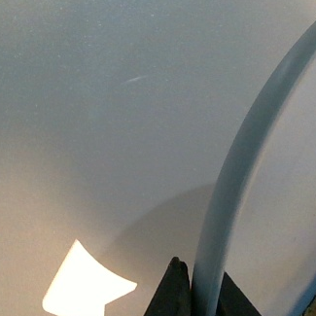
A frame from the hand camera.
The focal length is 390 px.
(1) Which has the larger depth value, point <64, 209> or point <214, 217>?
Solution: point <64, 209>
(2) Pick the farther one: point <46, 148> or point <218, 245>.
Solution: point <46, 148>
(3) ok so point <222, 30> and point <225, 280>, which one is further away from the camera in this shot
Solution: point <222, 30>
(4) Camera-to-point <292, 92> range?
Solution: 0.082 metres
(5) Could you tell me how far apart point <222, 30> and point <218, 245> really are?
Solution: 0.168 metres
